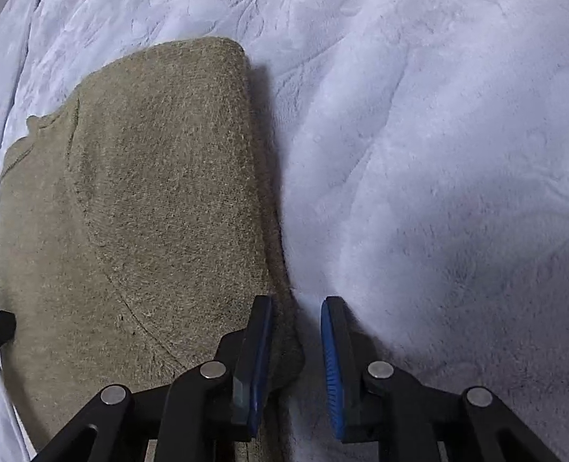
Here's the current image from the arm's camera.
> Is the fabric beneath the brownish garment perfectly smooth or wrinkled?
Slightly wrinkled
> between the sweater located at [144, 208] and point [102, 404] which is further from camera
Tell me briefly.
I think the sweater located at [144, 208].
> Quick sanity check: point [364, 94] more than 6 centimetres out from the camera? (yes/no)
yes
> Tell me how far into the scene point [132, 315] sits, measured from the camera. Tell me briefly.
The camera is 12.4 centimetres from point [132, 315].
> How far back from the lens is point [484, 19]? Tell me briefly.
I'd estimate 7.6 centimetres.
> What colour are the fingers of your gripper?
Black
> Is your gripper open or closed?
Your gripper is open, with a gap between its fingers.
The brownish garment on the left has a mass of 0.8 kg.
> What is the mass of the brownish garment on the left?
The brownish garment has a mass of 0.8 kg.
